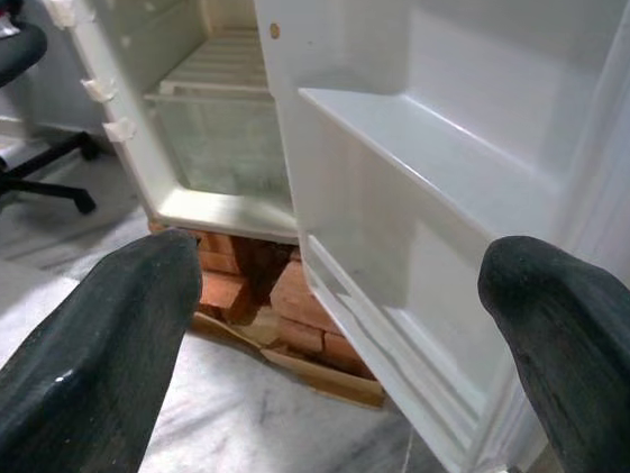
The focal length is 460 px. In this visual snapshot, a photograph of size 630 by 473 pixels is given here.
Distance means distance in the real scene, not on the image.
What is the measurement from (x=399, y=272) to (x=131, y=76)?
57.8 centimetres

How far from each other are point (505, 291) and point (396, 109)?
36.2 centimetres

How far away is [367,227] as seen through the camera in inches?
22.20

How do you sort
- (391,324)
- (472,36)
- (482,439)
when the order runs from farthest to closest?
(391,324), (482,439), (472,36)

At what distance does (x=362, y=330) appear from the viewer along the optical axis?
626 millimetres

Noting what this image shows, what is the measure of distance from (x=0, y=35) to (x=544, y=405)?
4.532 feet

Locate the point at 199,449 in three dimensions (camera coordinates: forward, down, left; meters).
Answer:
(0.823, 0.382, 0.208)

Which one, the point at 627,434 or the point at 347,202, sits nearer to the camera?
the point at 627,434

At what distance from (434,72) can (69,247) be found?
1.151 metres

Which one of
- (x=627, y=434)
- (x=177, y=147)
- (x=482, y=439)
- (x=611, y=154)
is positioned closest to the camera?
(x=627, y=434)

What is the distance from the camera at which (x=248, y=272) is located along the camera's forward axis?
1020 mm

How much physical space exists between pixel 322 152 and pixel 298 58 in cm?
11.6

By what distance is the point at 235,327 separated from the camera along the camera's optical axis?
38.20 inches

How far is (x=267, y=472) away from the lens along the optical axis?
2.577 ft

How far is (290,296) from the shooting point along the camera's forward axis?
82.4cm

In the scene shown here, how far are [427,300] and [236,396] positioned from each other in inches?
20.19

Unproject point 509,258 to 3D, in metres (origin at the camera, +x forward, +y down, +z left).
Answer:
(0.092, 0.005, -0.039)

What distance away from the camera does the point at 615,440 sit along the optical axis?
0.208 ft

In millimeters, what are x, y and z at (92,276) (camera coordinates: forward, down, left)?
(73, 6, 35)

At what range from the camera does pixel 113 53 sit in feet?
2.433

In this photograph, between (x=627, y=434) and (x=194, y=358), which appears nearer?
(x=627, y=434)

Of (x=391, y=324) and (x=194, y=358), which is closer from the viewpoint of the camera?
(x=391, y=324)

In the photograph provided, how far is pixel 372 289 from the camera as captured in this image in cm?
60.3
